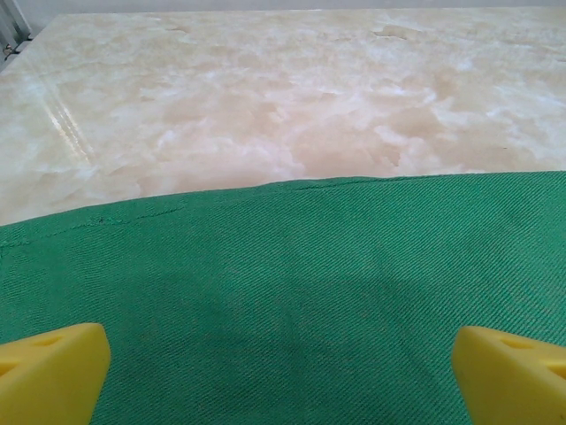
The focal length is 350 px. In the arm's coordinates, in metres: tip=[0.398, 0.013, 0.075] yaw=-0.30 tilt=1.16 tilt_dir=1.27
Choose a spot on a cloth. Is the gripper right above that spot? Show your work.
Cloth: pixel (292, 301)
Where the gripper would land: (278, 394)
Error right in the image ~ 0.006 m
Error up in the image ~ 0.038 m
Image right, in the arm's axes = (cos(yaw), sin(yaw)) = (cos(-0.30), sin(-0.30)) = (0.955, -0.296)
Image up, in the arm's axes = (-sin(yaw), cos(yaw)) = (0.296, 0.955)
Move = error right * image right + error up * image up = 0.006 * (0.955, -0.296) + 0.038 * (0.296, 0.955) = (0.017, 0.035) m
New position = tip + move = (0.398, 0.013) + (0.017, 0.035) = (0.415, 0.048) m
Distance to move = sqrt(0.017**2 + 0.035**2) = 0.039 m
Lined up (within 0.02 m)? 0.039 >= 0.02, so no
